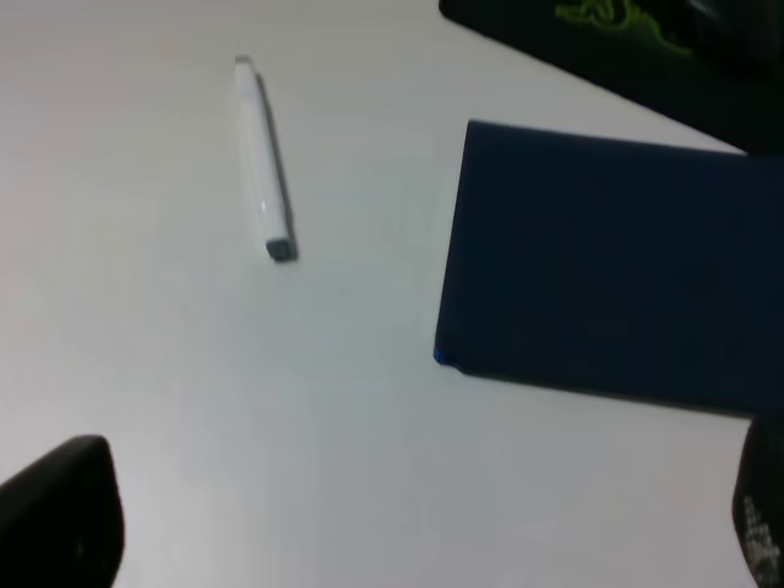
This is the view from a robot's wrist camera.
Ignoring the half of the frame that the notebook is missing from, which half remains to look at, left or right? right
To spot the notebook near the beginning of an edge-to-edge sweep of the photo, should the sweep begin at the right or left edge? right
